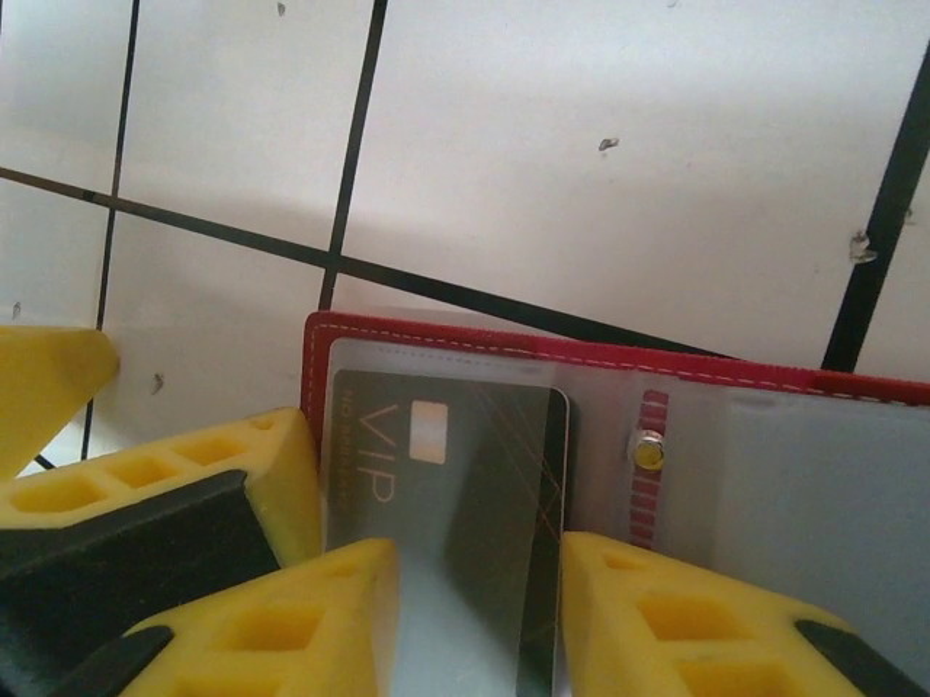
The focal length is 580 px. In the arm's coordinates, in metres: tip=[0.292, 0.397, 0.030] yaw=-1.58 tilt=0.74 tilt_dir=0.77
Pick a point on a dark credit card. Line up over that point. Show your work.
Dark credit card: pixel (452, 479)
Going straight down, the gripper lands at: (509, 548)
Error right in the picture ≈ -0.010 m
Error up in the picture ≈ 0.011 m
Picture right, in the arm's axes = (cos(yaw), sin(yaw)) = (cos(-1.58), sin(-1.58)) = (-0.009, -1.000)
Picture up, in the arm's axes = (-sin(yaw), cos(yaw)) = (1.000, -0.009)
Move = error right · picture right + error up · picture up = -0.010 · (-0.009, -1.000) + 0.011 · (1.000, -0.009) = (0.011, 0.010) m
Goal = tip + move = (0.292, 0.397) + (0.011, 0.010) = (0.303, 0.407) m
Distance to move = √(0.011² + 0.010²) = 0.015 m
Lined up to begin with (within 0.02 m)? 0.015 < 0.02, so yes
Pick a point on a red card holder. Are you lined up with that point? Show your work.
Red card holder: pixel (814, 379)
Going straight down, the gripper lands at: (509, 548)
Error right in the picture ≈ 0.048 m
Error up in the picture ≈ 0.029 m
Picture right, in the arm's axes = (cos(yaw), sin(yaw)) = (cos(-1.58), sin(-1.58)) = (-0.009, -1.000)
Picture up, in the arm's axes = (-sin(yaw), cos(yaw)) = (1.000, -0.009)
Move = error right · picture right + error up · picture up = 0.048 · (-0.009, -1.000) + 0.029 · (1.000, -0.009) = (0.029, -0.048) m
Goal = tip + move = (0.292, 0.397) + (0.029, -0.048) = (0.321, 0.349) m
Distance to move = √(0.029² + (-0.048)²) = 0.056 m
Lined up (within 0.02 m)? 0.056 ≥ 0.02, so no
